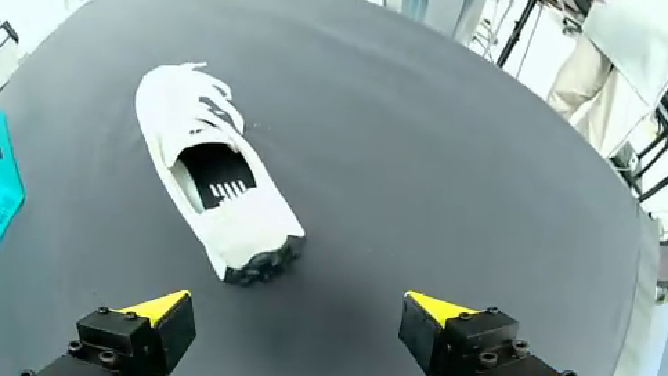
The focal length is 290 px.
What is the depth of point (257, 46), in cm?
40.0
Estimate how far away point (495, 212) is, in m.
0.279
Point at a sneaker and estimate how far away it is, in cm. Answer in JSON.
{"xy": [260, 228], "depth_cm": 19.0}
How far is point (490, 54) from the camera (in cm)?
143.2
